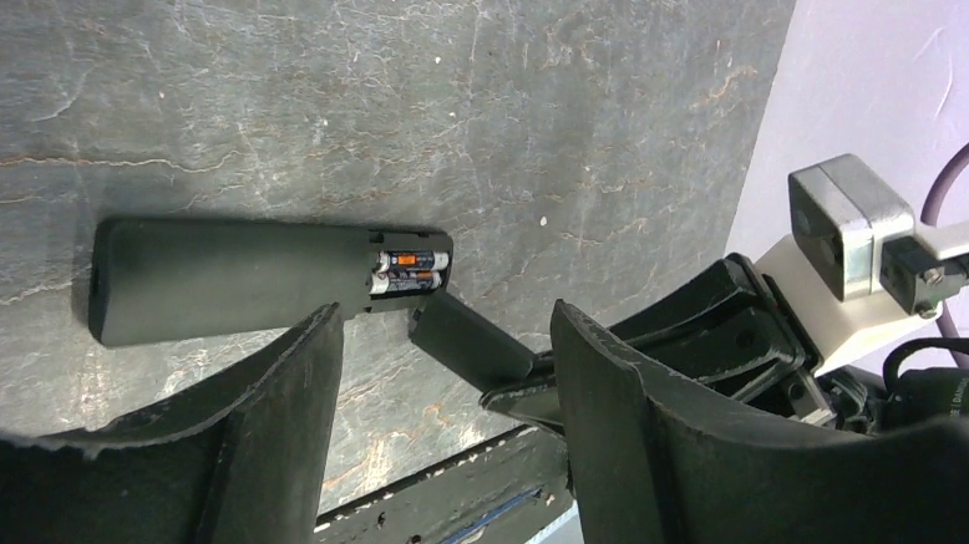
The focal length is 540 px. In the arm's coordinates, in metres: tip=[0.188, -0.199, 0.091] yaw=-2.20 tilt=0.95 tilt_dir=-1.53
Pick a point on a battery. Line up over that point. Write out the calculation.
Battery: at (390, 280)
Spot straight below the gripper: (303, 258)
Error right in the image ≈ 0.043 m
Error up in the image ≈ -0.023 m
Image right, in the arm's axes = (cos(yaw), sin(yaw)) = (cos(-2.20), sin(-2.20)) = (-0.589, -0.808)
Image up, in the arm's axes = (-sin(yaw), cos(yaw)) = (0.808, -0.589)
Move = error right * image right + error up * image up = 0.043 * (-0.589, -0.808) + (-0.023) * (0.808, -0.589) = (-0.044, -0.021) m
Target = tip + move = (0.188, -0.199) + (-0.044, -0.021) = (0.144, -0.220) m
Distance to move = sqrt((-0.044)^2 + (-0.021)^2) = 0.049 m
Already lined up (within 0.02 m)? 0.049 >= 0.02, so no
